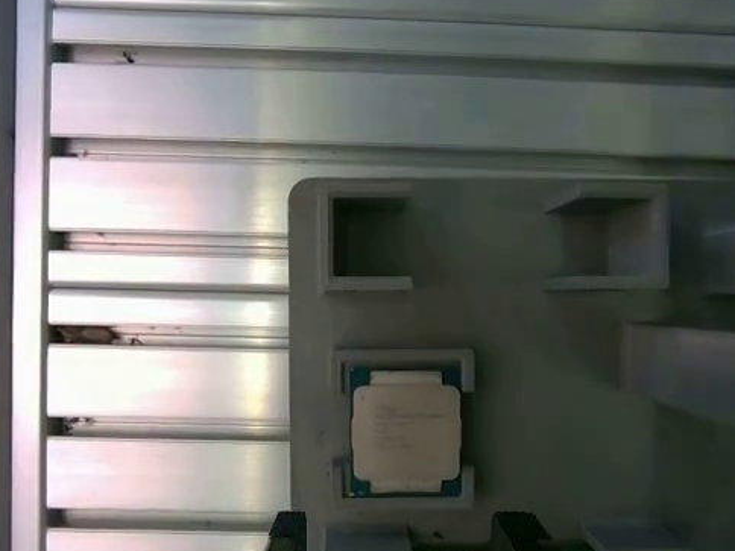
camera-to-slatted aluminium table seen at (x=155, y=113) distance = 25.6 centimeters
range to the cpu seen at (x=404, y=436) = 23.5 centimeters
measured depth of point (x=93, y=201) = 25.4 centimeters
